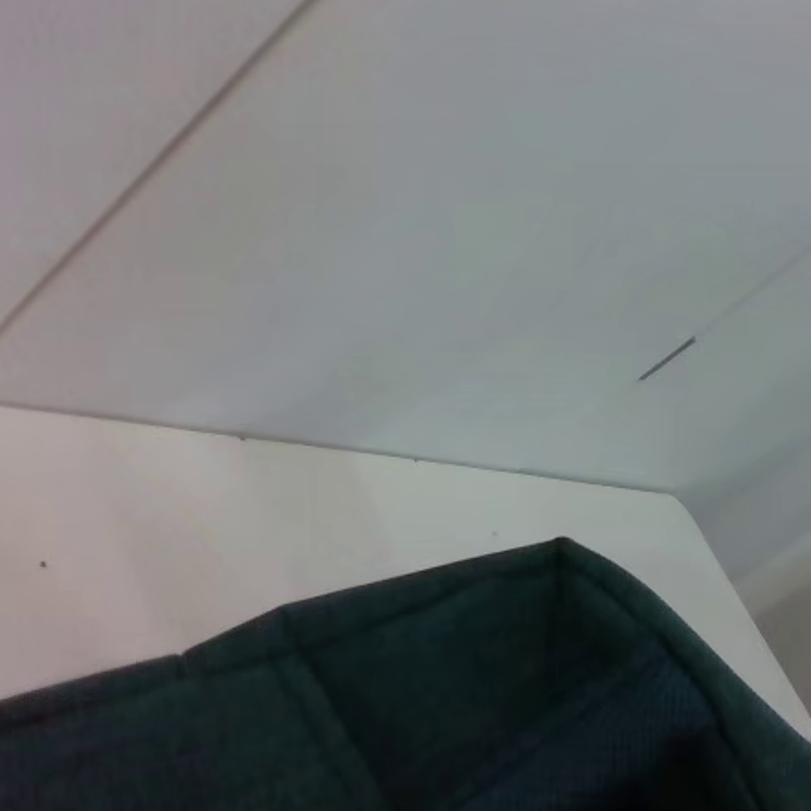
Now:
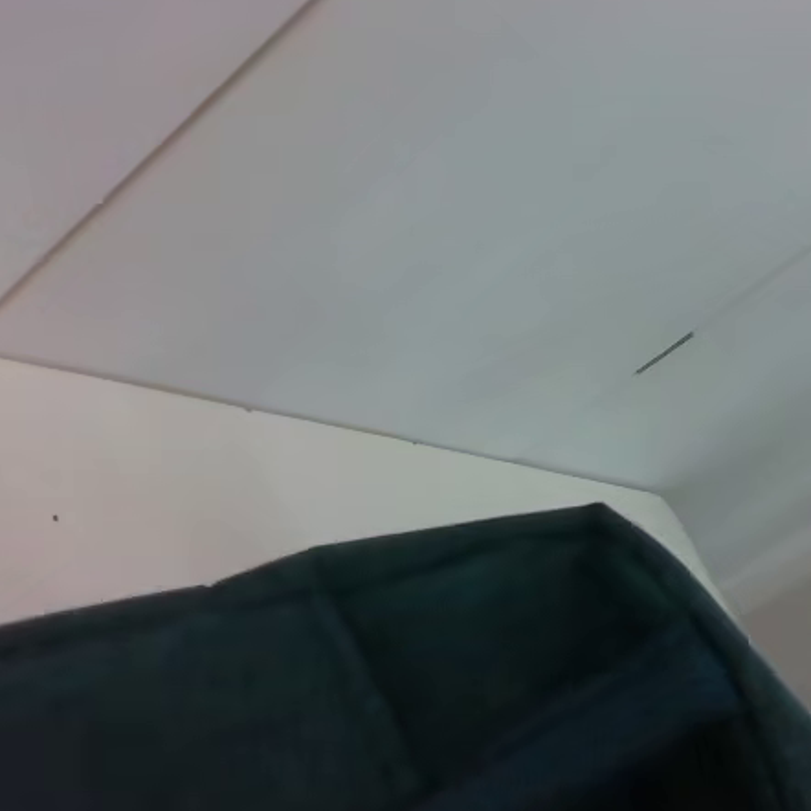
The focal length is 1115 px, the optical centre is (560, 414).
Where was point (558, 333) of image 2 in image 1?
[554, 347]
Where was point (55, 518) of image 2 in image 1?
[45, 565]
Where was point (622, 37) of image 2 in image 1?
[595, 60]
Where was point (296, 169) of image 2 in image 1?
[269, 207]
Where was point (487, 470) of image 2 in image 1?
[491, 483]
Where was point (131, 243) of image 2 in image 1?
[107, 287]
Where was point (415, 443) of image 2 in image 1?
[416, 460]
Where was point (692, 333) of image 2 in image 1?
[693, 340]
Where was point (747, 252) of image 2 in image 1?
[744, 259]
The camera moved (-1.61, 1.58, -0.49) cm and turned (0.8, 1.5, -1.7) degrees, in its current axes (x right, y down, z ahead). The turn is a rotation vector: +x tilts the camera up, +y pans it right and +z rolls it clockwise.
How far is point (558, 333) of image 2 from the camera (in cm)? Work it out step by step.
In image 1: (554, 347)
Lens distortion: small
With the camera's turn undone = (554, 347) rotated by (-0.8, -1.5, 1.7) degrees = (527, 362)
Disparity in x = 527 - 558 = -31 px
Pixels from centre = 527 - 560 = -33 px
Depth = (focal length * move right - pixels from centre * move ahead) / disparity = (1115 * (-1.61) - (-33) * (-0.49)) / (-31) = (-1795.15 - 16.17) / (-31) = -1811.32 / (-31) = 58.4 cm
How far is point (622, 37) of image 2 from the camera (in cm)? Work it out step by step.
In image 1: (595, 60)
Lens distortion: small
With the camera's turn undone = (595, 60) rotated by (-0.8, -1.5, 1.7) degrees = (576, 78)
Disparity in x = 576 - 622 = -46 px
Pixels from centre = 576 - 560 = 16 px
Depth = (focal length * move right - pixels from centre * move ahead) / disparity = (1115 * (-1.61) - 16 * (-0.49)) / (-46) = (-1795.15 - (-7.84)) / (-46) = -1787.31 / (-46) = 38.9 cm
